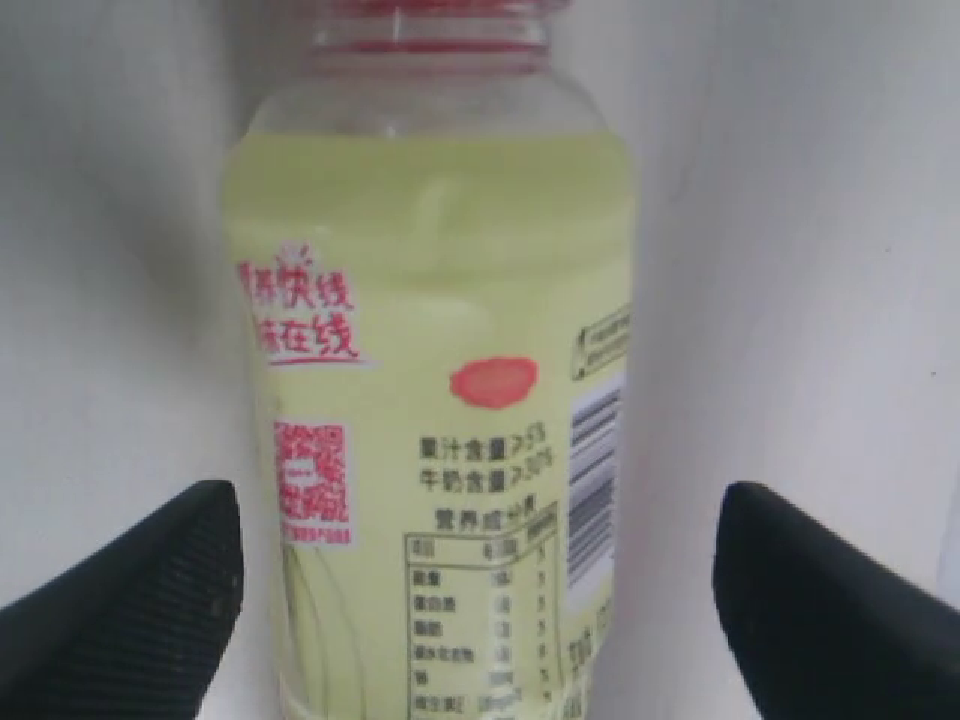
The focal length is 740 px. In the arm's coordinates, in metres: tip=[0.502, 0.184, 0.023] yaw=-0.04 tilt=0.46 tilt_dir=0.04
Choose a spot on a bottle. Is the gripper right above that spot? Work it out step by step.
Bottle: at (435, 419)
Where the gripper would land: (474, 528)
Error right in the image ≈ -0.012 m
Error up in the image ≈ 0.027 m
Image right, in the arm's axes = (cos(yaw), sin(yaw)) = (cos(-0.04), sin(-0.04)) = (0.999, -0.040)
Image up, in the arm's axes = (-sin(yaw), cos(yaw)) = (0.040, 0.999)
Move = error right × image right + error up × image up = -0.012 × (0.999, -0.040) + 0.027 × (0.040, 0.999) = (-0.011, 0.027) m
Target = tip + move = (0.502, 0.184) + (-0.011, 0.027) = (0.491, 0.211) m
Length of the move = √((-0.011)² + 0.027²) = 0.029 m
Lined up (within 0.02 m)? 0.029 ≥ 0.02, so no
